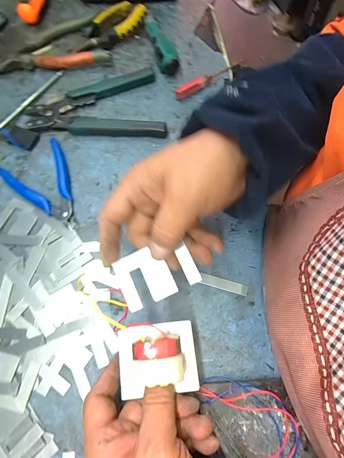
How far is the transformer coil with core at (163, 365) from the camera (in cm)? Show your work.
Edge pixels: (119, 364), (196, 354)
Actual span ≈ 6.7 cm
Span in pixels = √((196 − 119)² + (364 − 354)²) = 78 px
Focal length ≈ 280 px
Depth = focal length × actual span / span in pixels = 280 × 6.7 / 78 = 24.1 cm
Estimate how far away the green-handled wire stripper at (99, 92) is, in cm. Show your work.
Edge pixels: (26, 111), (153, 82)
Actual span ≈ 17.8 cm
Span in pixels = √((153 − 26)² + (111 − 82)²) = 130 px
Depth = focal length × actual span / span in pixels = 280 × 17.8 / 130 = 38.3 cm
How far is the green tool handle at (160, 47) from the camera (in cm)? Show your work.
Edge pixels: (152, 18), (172, 76)
Actual span ≈ 9.1 cm
Span in pixels = √((172 − 152)² + (76 − 18)²) = 61 px
Depth = focal length × actual span / span in pixels = 280 × 9.1 / 61 = 41.8 cm
